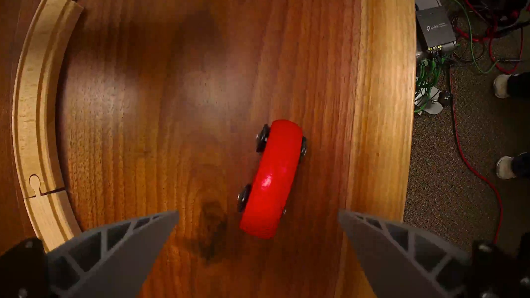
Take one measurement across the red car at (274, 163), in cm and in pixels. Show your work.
Real size: about 7.3 cm
Opposite edges: (251, 234), (289, 120)
Size in pixels = sqrt((289 - 251)^2 + (234 - 120)^2) = 120 px
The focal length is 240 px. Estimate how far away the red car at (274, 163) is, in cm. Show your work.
Distance from the camera = focal length * real size / size in pixels = 240 * 7.3 / 120 = 14.6 cm
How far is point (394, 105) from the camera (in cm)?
16.5
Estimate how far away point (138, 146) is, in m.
0.170
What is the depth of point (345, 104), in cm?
16.6
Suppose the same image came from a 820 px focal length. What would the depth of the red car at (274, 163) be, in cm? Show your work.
Distance from the camera = focal length * real size / size in pixels = 820 * 7.3 / 120 = 49.9 cm
